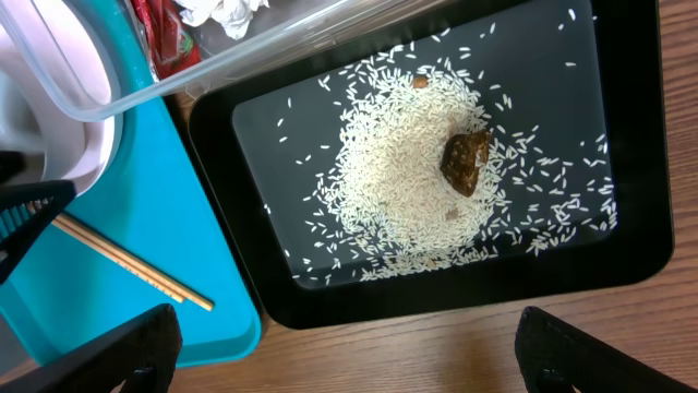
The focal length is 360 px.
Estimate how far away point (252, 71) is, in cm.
24.5
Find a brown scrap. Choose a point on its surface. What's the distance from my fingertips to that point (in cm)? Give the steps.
Where the fingertips would meet: at (345, 325), depth ≈ 9.5 cm
Brown scrap: at (466, 151), depth ≈ 21.7 cm
Forward = object depth - fingertip depth = 21.7 - 9.5 = 12.2 cm
Right of the fingertips ≈ 7.4 cm
Down from the fingertips ≈ -6.2 cm
Total distance = √(forward² + right² + down²) = √(12.2² + 7.4² + (-6.2)²) = 15.6 cm
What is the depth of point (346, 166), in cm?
26.4
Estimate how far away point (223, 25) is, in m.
0.231
